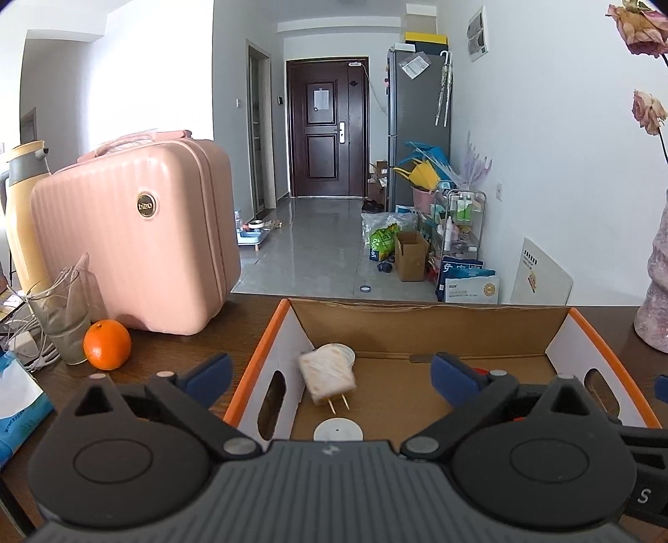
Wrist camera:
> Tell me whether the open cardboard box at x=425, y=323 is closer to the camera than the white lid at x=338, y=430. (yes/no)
no
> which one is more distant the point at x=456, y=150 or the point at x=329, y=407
point at x=456, y=150
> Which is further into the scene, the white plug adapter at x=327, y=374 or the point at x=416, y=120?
point at x=416, y=120
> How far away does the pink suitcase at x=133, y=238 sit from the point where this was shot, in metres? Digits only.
0.30
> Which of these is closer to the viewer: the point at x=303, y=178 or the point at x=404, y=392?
point at x=404, y=392
